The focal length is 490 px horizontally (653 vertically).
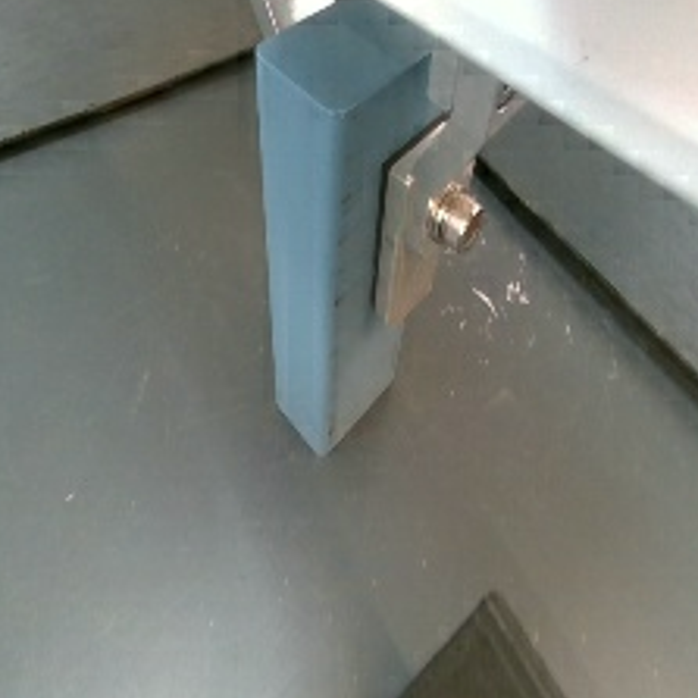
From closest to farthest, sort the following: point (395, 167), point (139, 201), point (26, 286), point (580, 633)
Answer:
point (395, 167) < point (580, 633) < point (26, 286) < point (139, 201)

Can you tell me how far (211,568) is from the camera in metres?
0.150

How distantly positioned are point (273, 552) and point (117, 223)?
139mm

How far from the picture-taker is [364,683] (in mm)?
138

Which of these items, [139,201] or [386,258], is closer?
[386,258]

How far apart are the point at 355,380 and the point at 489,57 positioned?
10.4 cm

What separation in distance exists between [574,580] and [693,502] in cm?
5.2

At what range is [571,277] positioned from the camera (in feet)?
0.722

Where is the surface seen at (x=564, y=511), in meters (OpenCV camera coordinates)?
(0.073, 0.041, 0.167)

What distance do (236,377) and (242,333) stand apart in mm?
16

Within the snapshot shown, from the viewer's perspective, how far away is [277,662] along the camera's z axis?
139mm

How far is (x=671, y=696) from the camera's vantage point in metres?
0.142

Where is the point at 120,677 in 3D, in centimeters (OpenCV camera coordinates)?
(-6.4, 6.9, 13.4)

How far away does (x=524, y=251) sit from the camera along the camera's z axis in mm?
226

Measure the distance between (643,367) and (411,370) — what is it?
0.093 meters

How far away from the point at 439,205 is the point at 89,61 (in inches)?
8.60

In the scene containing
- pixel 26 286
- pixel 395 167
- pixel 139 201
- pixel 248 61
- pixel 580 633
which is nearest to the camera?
pixel 395 167

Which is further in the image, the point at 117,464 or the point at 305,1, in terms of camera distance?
the point at 117,464

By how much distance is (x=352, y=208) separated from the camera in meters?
0.113

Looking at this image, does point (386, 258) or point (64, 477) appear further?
point (64, 477)

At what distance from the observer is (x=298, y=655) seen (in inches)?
5.51

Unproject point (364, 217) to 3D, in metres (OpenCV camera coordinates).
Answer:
(0.004, -0.024, 0.119)

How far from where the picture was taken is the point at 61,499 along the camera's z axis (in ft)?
0.514
